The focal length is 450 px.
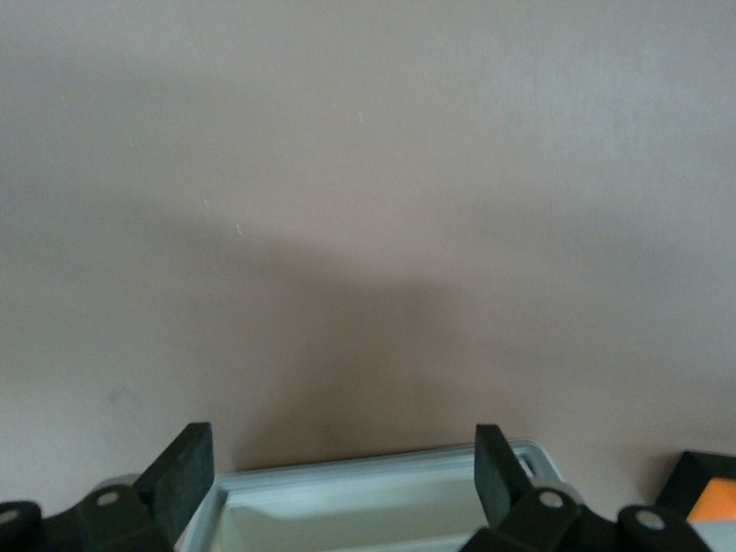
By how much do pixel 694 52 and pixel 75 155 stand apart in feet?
1.272

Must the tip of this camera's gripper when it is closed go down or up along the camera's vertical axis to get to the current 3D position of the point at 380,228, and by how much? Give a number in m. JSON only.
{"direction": "up", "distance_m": 0.098}

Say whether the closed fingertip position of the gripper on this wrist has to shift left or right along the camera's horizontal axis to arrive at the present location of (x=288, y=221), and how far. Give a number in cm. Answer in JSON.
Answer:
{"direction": "left", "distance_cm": 4.6}

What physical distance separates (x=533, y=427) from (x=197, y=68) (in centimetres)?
36.5

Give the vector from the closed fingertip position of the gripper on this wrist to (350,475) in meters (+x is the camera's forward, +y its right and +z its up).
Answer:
(0.204, -0.007, -0.099)

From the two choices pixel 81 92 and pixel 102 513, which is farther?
pixel 81 92

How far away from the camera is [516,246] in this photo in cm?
31.3

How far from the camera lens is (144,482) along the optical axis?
11.5 cm

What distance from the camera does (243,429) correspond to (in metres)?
0.368

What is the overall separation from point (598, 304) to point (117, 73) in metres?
0.357

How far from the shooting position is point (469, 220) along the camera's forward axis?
30.4cm

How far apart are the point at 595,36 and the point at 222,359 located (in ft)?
1.086

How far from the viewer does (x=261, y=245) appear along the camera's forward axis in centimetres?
30.7

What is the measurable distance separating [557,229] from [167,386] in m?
0.316

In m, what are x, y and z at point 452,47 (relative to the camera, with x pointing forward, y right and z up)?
(0.263, 0.048, 0.138)

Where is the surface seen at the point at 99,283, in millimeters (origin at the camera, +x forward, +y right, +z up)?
(314, -193, -2)

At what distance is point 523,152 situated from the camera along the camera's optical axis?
288 millimetres

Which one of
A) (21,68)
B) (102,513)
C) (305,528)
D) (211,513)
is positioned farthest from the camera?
(305,528)

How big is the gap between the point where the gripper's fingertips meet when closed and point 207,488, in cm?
4.8

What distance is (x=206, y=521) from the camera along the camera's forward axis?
33.8 cm

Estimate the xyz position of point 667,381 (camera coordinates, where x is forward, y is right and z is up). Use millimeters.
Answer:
(362, 242, -82)

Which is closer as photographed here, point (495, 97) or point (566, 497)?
point (566, 497)

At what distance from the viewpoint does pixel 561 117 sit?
0.280 metres

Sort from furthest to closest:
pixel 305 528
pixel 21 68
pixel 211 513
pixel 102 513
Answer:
pixel 305 528
pixel 211 513
pixel 21 68
pixel 102 513

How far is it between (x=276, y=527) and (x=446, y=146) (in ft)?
1.081

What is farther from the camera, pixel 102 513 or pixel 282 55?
pixel 282 55

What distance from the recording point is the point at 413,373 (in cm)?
35.1
